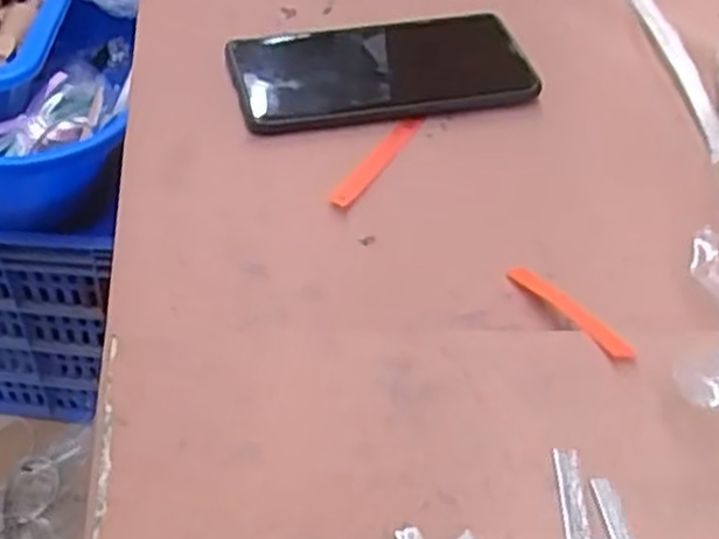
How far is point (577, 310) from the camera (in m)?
0.366
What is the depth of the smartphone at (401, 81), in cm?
48.2
